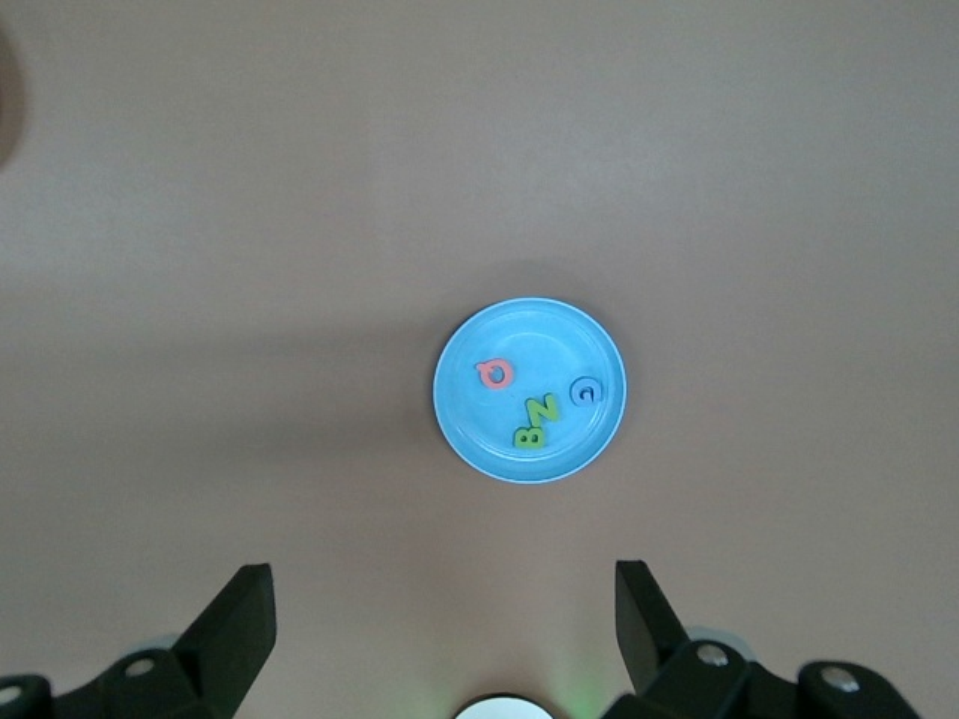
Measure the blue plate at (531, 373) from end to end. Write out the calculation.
Physical size ≈ 19.9 cm
Edge pixels: (433, 390), (625, 390)
Apparent size = 625 - 433 = 192 px
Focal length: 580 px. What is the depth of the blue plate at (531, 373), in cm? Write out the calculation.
Distance = focal length * physical size / apparent size = 580 * 19.9 / 192 = 60.1 cm
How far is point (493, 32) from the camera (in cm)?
54.7
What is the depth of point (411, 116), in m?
0.563
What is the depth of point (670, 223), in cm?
58.5
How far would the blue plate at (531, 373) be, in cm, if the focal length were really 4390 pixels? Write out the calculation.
Distance = focal length * physical size / apparent size = 4390 * 19.9 / 192 = 455.0 cm
